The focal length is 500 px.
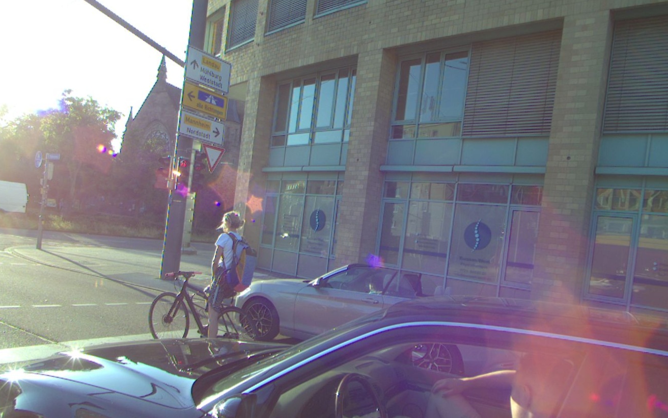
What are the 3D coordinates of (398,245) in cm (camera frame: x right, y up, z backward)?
(182, -102, -1456)

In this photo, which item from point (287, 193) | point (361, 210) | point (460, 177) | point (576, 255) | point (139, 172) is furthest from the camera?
point (139, 172)

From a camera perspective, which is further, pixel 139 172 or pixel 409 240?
pixel 139 172

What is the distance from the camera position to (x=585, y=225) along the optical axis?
1129 cm

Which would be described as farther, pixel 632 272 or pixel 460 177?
pixel 460 177

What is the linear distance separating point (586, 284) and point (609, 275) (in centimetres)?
47

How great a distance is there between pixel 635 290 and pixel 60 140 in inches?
1804

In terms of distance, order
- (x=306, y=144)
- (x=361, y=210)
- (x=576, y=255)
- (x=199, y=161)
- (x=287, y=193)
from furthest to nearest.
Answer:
(x=199, y=161) > (x=306, y=144) > (x=287, y=193) > (x=361, y=210) > (x=576, y=255)

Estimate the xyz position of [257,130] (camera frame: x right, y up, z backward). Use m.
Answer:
(-2.81, 2.75, -18.45)

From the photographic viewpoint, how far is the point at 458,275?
1333 centimetres

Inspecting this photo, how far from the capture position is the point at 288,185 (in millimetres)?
19215

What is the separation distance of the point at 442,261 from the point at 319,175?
5.19m

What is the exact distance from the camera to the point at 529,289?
487 inches

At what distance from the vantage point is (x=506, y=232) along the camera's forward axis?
504 inches

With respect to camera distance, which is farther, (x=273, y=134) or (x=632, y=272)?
(x=273, y=134)

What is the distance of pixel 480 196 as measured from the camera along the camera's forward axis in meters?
16.1

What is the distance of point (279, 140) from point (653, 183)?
12149 millimetres

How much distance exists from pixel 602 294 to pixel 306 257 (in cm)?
863

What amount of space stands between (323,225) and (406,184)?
299 cm

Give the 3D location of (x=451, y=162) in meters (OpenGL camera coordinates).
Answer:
(3.11, 1.16, -13.86)

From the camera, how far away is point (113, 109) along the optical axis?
66.4 meters

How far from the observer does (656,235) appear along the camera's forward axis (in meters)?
11.3

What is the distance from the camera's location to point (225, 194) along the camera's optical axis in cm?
7788
